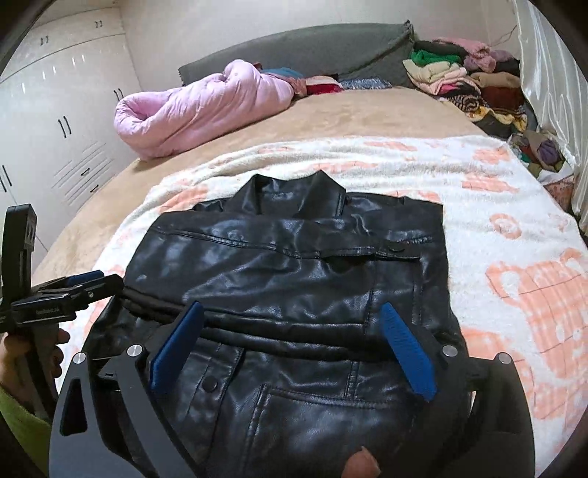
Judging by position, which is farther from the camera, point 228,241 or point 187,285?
point 228,241

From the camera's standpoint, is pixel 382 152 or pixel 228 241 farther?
pixel 382 152

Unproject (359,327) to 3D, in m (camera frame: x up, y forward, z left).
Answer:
(-0.068, 0.164, -0.053)

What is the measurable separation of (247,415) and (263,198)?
0.31 metres

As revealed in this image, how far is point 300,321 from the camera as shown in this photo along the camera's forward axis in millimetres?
182

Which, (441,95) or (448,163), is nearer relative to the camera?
(448,163)

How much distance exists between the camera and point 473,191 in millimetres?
292

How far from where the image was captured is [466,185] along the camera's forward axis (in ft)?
1.01

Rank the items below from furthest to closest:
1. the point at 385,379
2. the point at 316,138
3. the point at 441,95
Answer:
the point at 441,95 > the point at 316,138 > the point at 385,379

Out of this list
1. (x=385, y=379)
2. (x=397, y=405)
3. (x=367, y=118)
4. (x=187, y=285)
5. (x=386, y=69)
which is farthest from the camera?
(x=386, y=69)

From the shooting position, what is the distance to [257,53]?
139.7 cm

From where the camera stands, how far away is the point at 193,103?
745mm

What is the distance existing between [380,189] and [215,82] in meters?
0.92

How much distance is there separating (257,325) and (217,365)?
5.9 centimetres

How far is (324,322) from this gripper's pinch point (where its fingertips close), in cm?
6.1

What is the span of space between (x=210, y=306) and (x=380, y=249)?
175 millimetres

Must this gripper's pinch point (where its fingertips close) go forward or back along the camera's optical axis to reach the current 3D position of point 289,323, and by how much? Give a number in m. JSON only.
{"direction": "forward", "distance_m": 0.055}

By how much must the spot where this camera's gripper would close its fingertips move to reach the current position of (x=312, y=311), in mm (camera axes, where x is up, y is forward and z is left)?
(-23, 56, -16)

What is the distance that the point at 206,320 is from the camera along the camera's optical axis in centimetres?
20.3

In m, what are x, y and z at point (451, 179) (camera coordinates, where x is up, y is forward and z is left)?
(0.112, 0.326, -0.291)

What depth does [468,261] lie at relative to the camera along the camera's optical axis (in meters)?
0.21

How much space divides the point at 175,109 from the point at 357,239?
0.93 m

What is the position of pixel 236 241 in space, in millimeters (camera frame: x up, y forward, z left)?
(0, 273, 70)

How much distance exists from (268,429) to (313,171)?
408mm

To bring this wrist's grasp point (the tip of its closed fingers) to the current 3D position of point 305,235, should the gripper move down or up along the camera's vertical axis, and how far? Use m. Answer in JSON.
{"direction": "up", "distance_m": 0.042}

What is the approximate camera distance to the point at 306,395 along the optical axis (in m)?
0.15

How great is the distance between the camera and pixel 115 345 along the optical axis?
7.86 inches
